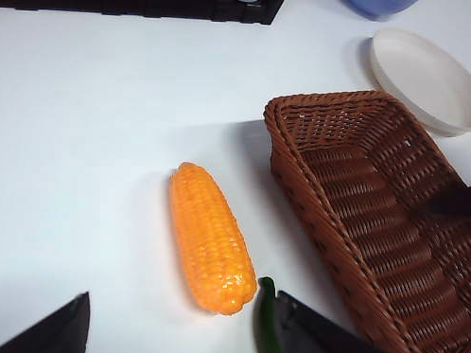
### If the camera pans steadily, which direction, left or right, keeps the basket located at [375, 239] in view the longest?
Right

### If this photo were printed mirror-reversed across a two-page spread, which page would the basket located at [375, 239] be on, right or left?
Left

